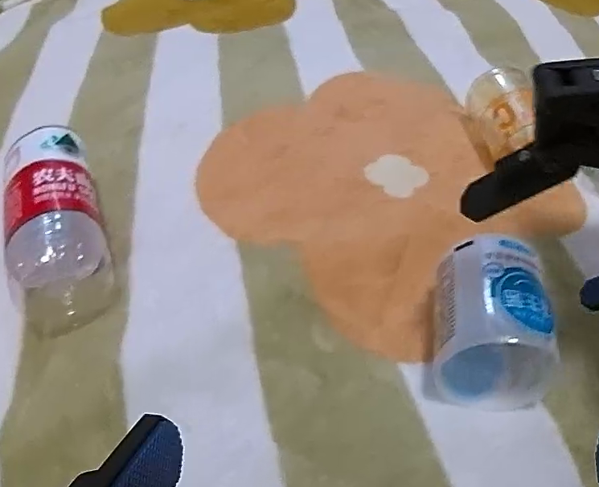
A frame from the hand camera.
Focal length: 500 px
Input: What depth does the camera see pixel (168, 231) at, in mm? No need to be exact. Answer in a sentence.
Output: The camera's distance to pixel (168, 231) comes out to 308 millimeters.
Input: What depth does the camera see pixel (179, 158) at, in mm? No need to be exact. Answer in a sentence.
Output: The camera's distance to pixel (179, 158) comes out to 358 millimeters.
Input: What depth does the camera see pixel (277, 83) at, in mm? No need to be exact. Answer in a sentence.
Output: The camera's distance to pixel (277, 83) comes out to 428 millimeters.
